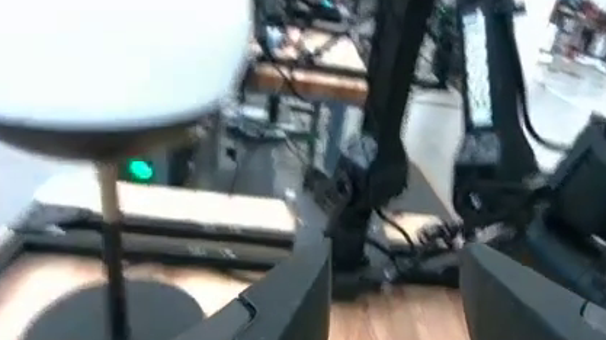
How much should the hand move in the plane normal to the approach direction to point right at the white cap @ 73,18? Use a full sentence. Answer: To center the white cap @ 73,18 on the tool axis, the gripper moves 160 mm to the left and 53 mm up.
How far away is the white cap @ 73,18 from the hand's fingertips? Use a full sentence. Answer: The distance separating the white cap @ 73,18 from the fingertips is 231 mm.
